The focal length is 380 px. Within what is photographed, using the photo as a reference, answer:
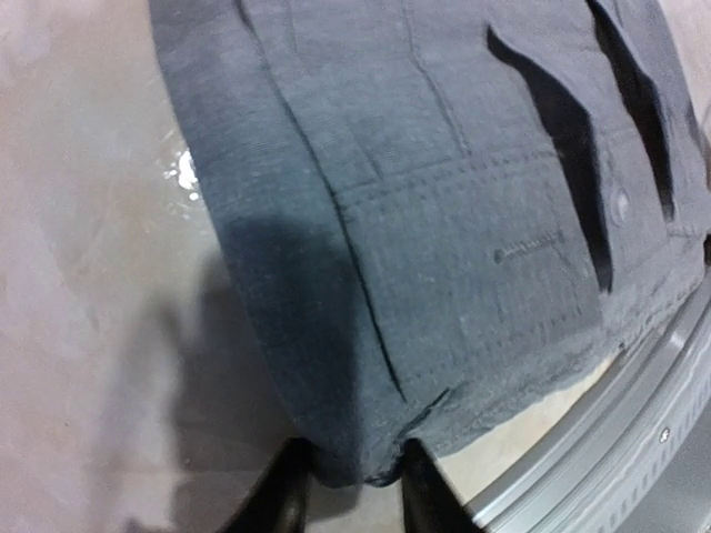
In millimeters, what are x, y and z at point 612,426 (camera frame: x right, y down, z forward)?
(123, 79, 138)

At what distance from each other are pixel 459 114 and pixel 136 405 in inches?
4.42

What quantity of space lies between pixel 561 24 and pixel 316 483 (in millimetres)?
185

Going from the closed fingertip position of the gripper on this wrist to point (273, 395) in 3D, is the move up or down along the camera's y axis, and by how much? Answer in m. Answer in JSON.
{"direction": "up", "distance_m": 0.019}

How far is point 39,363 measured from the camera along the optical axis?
71mm

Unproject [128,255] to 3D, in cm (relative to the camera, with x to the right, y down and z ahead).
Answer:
(-5.3, -0.1, 7.8)

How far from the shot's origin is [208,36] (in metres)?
0.077

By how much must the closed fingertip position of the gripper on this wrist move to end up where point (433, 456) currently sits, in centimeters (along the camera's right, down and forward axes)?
(2.5, 0.8, 1.1)

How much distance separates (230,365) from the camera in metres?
0.086

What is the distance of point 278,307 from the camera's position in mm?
82

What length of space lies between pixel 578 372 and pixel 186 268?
133 mm

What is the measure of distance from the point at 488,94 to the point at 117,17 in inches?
4.11

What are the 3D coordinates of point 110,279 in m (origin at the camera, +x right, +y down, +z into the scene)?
(-0.057, 0.004, 0.077)

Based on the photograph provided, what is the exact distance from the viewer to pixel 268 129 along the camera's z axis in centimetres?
8.1

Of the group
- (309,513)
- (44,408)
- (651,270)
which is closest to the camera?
(44,408)

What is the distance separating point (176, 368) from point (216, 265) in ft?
0.089

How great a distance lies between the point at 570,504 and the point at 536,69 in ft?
0.614

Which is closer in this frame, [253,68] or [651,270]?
[253,68]

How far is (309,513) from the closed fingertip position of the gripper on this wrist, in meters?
0.027

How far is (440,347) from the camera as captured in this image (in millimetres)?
86

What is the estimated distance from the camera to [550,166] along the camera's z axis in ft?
0.319

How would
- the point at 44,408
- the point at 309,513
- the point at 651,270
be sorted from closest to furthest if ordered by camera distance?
the point at 44,408 < the point at 309,513 < the point at 651,270

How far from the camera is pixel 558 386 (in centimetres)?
11.8

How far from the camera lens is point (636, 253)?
116 millimetres

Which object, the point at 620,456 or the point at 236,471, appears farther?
the point at 620,456

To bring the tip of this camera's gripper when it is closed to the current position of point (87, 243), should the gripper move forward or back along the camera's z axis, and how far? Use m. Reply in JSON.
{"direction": "back", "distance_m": 0.018}

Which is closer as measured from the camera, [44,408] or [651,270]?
[44,408]
